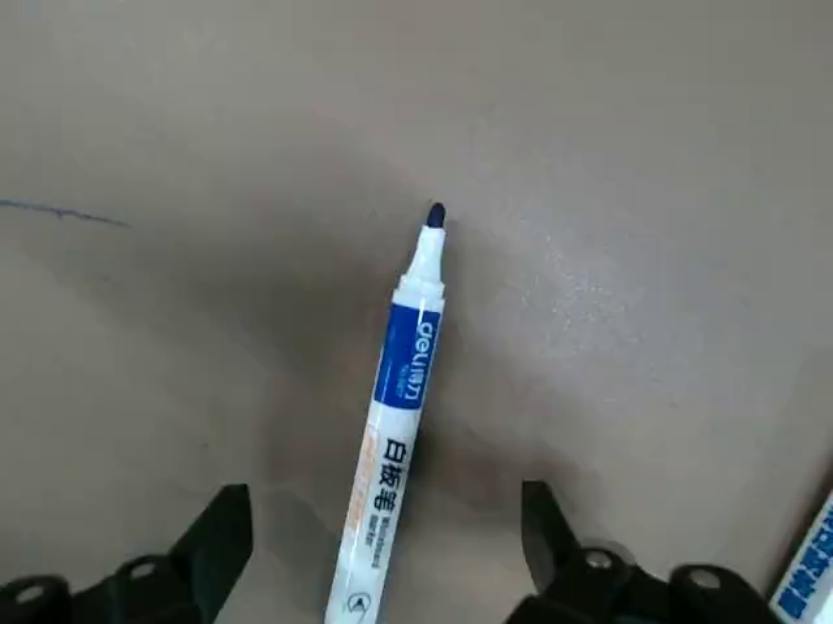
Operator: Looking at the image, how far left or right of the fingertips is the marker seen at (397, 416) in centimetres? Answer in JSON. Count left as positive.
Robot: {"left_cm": -0.3}
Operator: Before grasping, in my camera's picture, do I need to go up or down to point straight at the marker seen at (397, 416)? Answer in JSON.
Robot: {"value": "up"}
